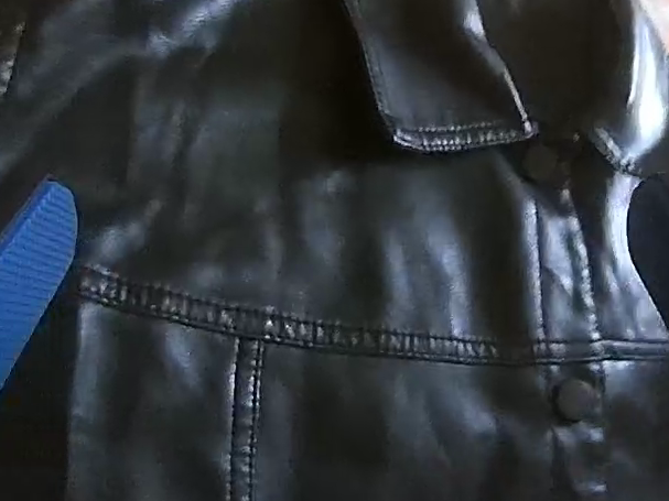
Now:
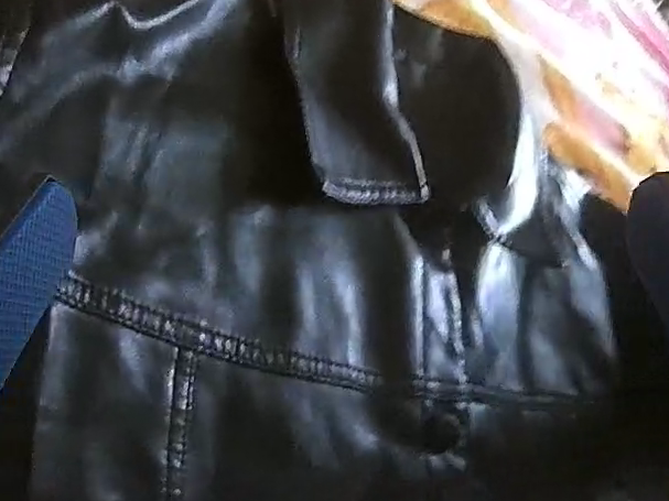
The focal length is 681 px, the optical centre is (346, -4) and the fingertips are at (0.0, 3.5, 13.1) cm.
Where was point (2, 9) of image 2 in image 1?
out of view
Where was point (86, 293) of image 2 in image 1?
[122, 290]
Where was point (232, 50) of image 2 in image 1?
[282, 6]
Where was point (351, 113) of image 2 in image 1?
[429, 54]
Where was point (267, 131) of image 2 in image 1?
[334, 87]
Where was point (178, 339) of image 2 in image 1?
[238, 329]
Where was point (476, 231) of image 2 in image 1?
[599, 163]
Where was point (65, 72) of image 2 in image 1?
[79, 59]
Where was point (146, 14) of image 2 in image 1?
out of view
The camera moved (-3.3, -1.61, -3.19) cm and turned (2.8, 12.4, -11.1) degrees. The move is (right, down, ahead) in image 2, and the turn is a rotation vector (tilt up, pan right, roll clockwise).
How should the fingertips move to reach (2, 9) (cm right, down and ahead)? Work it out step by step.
Same point in image 1: out of view, so can't triangulate
Depth ≈ 18.9 cm
Right of the camera ≈ -10.5 cm
Down from the camera ≈ 0.4 cm
Offset = (right, down, depth) − fingertips = (-10.5, 0.4, 18.9) − (0.0, 3.5, 13.1) = (-10.5, -3.1, 5.8) cm
Between the fingers? no
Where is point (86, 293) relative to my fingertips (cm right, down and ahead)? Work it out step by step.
Same point in image 1: (122, 290)
Lens distortion: large, but it mostly cancels out here
With the camera's turn undone = (122, 290) rotated by (-2.8, -12.4, 11.1) degrees = (-130, 296)
Disparity in x = -130 − 86 = -216 px
Pixels from centre = -130 − 346 = -476 px
Depth = (focal length × move right − pixels from centre × move ahead) ÷ disparity = (681 × (-3.3) − (-476) × (-3.19)) ÷ (-216) = (-2247.3 − 1518.44) ÷ (-216) = -3765.74 ÷ (-216) = 17.4 cm
Right of the camera ≈ -7.6 cm
Down from the camera ≈ 8.7 cm
Offset = (right, down, depth) − fingertips = (-7.6, 8.7, 17.4) − (0.0, 3.5, 13.1) = (-7.6, 5.2, 4.3) cm
Between the fingers? no
